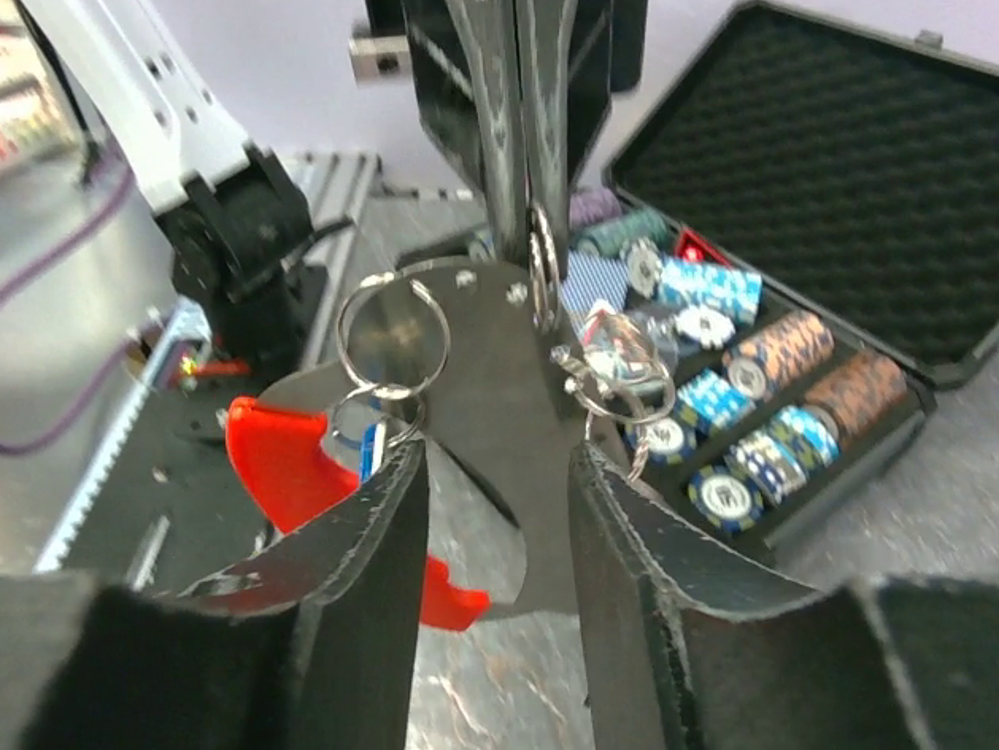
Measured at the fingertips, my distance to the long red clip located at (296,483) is 0.045 m.
